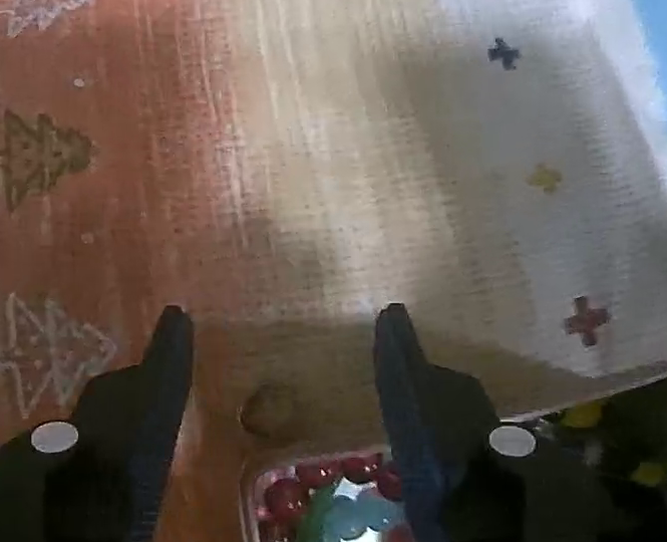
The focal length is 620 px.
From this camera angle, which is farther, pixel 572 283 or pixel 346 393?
pixel 572 283

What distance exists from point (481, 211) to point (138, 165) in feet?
0.411

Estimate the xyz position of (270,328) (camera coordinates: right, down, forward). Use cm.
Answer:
(-2.0, 1.9, 20.0)

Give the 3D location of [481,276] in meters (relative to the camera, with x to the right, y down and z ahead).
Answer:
(0.054, 0.003, 0.219)

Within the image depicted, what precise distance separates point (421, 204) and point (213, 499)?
124 mm

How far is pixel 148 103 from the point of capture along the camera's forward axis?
20.9 centimetres

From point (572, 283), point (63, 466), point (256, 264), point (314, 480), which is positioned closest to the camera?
point (63, 466)

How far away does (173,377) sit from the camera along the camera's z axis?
0.332 feet

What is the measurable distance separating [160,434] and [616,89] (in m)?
0.244

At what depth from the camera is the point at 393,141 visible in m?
0.225

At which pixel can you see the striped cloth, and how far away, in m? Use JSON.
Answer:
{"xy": [271, 13], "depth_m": 0.229}

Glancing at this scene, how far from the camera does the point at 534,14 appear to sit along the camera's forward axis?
25.0 cm

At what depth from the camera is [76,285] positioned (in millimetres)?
187

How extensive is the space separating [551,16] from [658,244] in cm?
11.2

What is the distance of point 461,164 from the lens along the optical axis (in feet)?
0.748

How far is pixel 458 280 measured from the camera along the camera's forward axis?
21.7 centimetres

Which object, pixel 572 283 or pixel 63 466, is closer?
pixel 63 466

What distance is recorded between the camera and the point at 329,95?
22.5 centimetres
